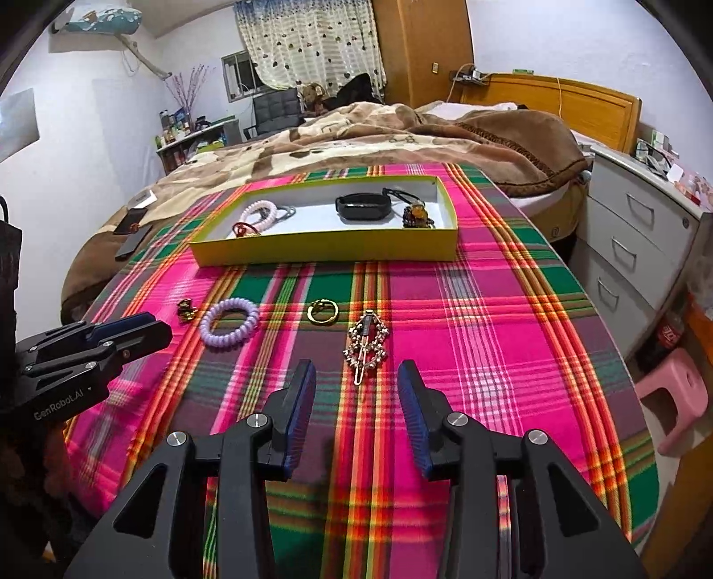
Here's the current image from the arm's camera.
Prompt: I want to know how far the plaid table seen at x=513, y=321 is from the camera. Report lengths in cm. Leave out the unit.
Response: 17.6

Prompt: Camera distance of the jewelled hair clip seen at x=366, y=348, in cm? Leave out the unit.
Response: 17.5

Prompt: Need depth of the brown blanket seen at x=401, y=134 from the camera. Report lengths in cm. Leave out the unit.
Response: 101.6

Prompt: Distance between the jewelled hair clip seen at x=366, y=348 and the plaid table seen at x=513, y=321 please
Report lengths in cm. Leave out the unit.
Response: 10.9

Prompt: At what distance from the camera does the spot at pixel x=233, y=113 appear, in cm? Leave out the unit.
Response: 209.3

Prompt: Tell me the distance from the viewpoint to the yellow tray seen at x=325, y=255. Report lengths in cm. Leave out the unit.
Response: 25.1

